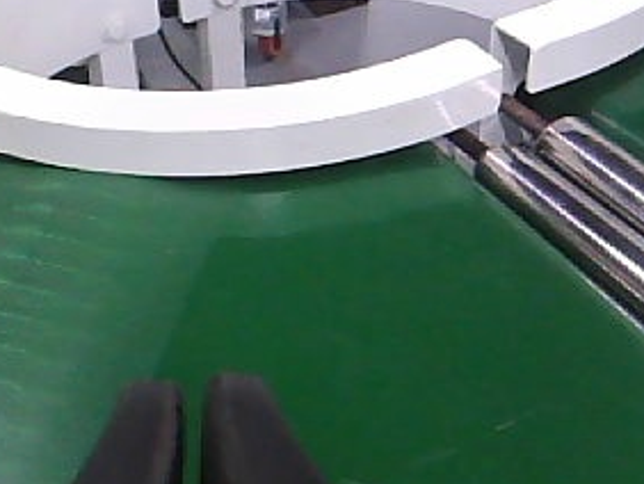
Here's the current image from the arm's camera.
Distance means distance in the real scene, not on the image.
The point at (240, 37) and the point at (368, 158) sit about twenty-three inches from each other.
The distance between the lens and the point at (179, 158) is twenty-four inches.
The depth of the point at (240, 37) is forty-seven inches.
